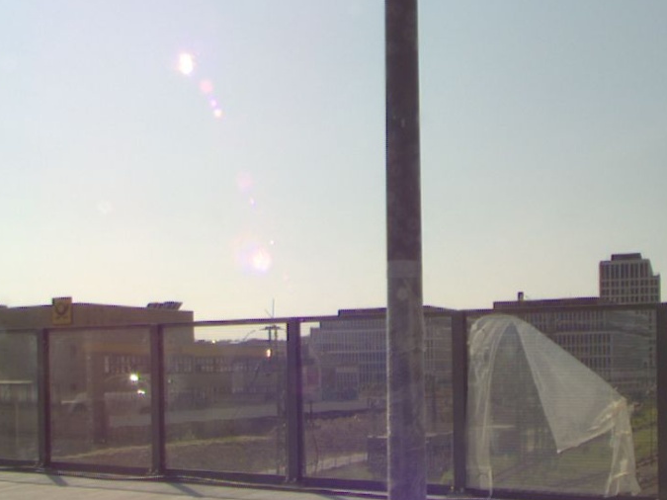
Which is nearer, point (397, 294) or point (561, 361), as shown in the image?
point (397, 294)

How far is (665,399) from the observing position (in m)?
8.64

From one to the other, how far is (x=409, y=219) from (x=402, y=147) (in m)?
0.36

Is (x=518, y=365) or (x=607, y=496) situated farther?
(x=518, y=365)

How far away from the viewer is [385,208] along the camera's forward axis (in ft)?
16.7

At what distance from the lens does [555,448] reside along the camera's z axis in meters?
9.22

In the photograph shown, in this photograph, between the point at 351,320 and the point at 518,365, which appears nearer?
the point at 518,365

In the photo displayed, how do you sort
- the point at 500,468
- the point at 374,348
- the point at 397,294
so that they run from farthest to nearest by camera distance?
the point at 374,348 → the point at 500,468 → the point at 397,294

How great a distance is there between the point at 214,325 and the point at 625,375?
483cm

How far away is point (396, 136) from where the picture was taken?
16.9 feet

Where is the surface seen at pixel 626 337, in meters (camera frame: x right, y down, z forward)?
(2.71, 0.78, 8.97)

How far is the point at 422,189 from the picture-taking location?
204 inches

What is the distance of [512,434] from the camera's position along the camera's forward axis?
946cm

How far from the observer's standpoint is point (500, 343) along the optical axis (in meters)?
9.59

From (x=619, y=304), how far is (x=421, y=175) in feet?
15.1

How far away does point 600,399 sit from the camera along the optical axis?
9.02 m

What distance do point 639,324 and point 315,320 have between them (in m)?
3.49

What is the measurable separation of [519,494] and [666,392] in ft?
5.61

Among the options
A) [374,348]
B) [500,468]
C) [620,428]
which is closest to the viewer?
[620,428]

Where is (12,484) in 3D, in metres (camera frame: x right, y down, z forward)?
(-3.75, 2.63, 11.05)

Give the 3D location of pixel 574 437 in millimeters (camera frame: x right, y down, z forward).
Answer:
(2292, 1708, 9086)

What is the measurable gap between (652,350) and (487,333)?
1608mm

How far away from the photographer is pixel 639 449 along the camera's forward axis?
8929mm
